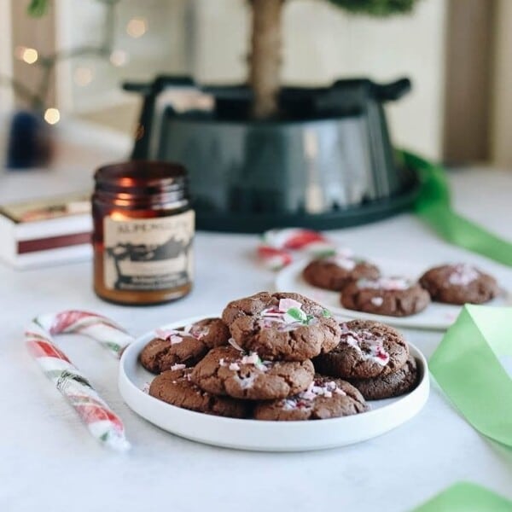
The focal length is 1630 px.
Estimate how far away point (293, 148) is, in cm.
140.5
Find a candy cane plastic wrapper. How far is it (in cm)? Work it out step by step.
Location: (72, 375)
Opposite edges: (55, 314), (115, 449)
Apparent size = sqrt((115 - 55)^2 + (449 - 314)^2) = 148 px
Actual size ≈ 9.4 cm
Depth = focal length * actual size / apparent size = 1630 * 9.4 / 148 = 103.5 cm
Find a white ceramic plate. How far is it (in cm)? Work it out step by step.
Location: (264, 429)
Opposite edges: (124, 398), (416, 414)
Apparent size = sqrt((416 - 124)^2 + (414 - 398)^2) = 292 px
Actual size ≈ 16.7 cm
Depth = focal length * actual size / apparent size = 1630 * 16.7 / 292 = 93.2 cm
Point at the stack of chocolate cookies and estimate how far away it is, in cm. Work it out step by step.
Location: (254, 362)
Opposite edges: (140, 358), (357, 389)
Apparent size = sqrt((357 - 140)^2 + (389 - 358)^2) = 219 px
Actual size ≈ 12.7 cm
Depth = focal length * actual size / apparent size = 1630 * 12.7 / 219 = 94.5 cm
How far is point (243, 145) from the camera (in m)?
1.405
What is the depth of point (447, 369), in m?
1.032
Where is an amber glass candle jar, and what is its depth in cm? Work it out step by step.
Location: (142, 232)
Opposite edges: (142, 160), (143, 304)
Apparent size = sqrt((143 - 142)^2 + (304 - 160)^2) = 144 px
Actual size ≈ 10.4 cm
Depth = focal length * actual size / apparent size = 1630 * 10.4 / 144 = 117.7 cm
